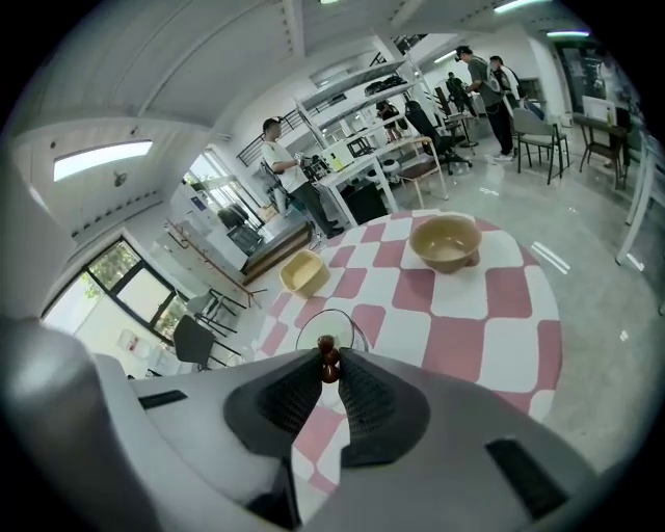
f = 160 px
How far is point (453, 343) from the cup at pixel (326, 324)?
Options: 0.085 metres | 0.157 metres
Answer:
0.157 metres
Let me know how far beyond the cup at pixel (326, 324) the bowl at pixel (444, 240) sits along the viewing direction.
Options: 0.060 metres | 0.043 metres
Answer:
0.060 metres
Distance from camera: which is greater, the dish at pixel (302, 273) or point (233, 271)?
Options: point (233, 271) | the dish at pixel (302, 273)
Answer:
point (233, 271)
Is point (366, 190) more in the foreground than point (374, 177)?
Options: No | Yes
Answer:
Yes
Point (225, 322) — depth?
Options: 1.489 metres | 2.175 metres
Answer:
2.175 metres
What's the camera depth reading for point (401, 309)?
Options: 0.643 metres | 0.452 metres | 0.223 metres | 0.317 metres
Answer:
0.223 metres
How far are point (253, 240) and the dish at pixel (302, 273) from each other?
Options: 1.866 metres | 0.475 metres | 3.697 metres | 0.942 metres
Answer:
3.697 metres
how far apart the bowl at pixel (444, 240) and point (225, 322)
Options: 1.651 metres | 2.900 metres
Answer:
2.900 metres
